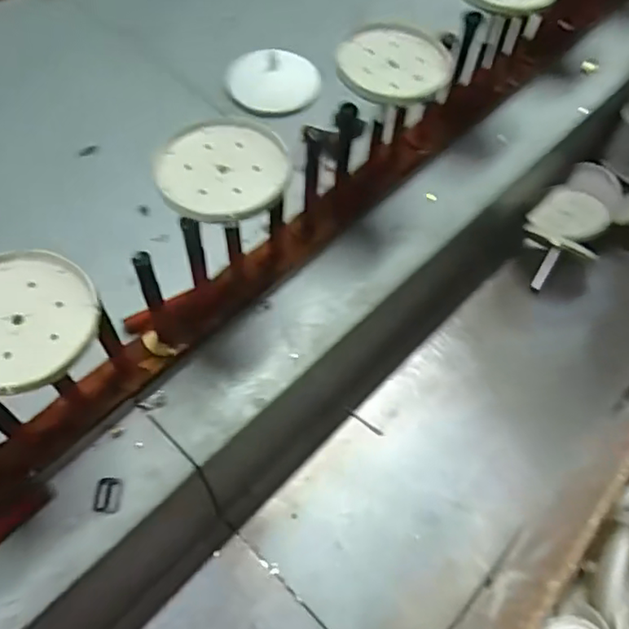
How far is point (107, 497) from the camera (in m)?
0.54
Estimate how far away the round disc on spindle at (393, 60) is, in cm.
59.0
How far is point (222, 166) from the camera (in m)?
0.50
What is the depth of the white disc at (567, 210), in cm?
86.8
